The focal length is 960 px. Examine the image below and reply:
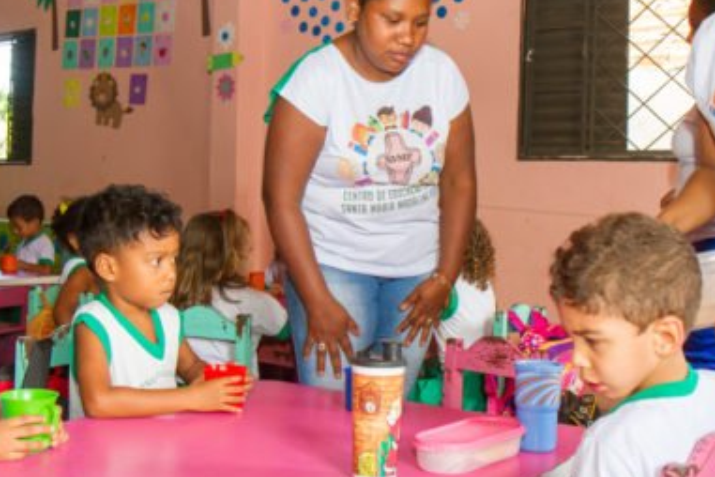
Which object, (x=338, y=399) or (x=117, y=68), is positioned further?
(x=117, y=68)

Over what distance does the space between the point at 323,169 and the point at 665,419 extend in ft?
3.65

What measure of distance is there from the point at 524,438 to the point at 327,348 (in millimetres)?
621

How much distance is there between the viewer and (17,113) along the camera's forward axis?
289 inches

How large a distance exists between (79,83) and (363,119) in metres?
5.30

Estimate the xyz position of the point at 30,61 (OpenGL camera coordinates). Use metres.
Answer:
(-2.48, 1.35, -7.21)

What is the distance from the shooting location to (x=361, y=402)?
1.26 m

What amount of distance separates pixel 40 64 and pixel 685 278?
21.7 feet

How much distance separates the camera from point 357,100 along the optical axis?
2086 millimetres

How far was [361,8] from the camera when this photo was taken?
2.03 meters

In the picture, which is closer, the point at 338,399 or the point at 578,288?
the point at 578,288

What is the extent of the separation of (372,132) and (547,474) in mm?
933

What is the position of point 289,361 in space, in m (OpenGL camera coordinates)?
(-0.25, -0.46, -3.57)

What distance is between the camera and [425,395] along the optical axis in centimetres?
273

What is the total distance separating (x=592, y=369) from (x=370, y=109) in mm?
967

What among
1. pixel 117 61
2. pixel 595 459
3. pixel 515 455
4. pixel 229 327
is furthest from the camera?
pixel 117 61

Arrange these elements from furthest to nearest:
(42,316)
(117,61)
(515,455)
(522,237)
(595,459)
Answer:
(117,61) → (522,237) → (42,316) → (515,455) → (595,459)

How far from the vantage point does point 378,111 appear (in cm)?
210

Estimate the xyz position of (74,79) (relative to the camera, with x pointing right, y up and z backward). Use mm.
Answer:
(-2068, 1158, -6936)

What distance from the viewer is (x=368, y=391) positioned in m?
1.25

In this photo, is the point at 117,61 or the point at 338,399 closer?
the point at 338,399

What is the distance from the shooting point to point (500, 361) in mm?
2042

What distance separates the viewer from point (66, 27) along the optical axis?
22.9 ft
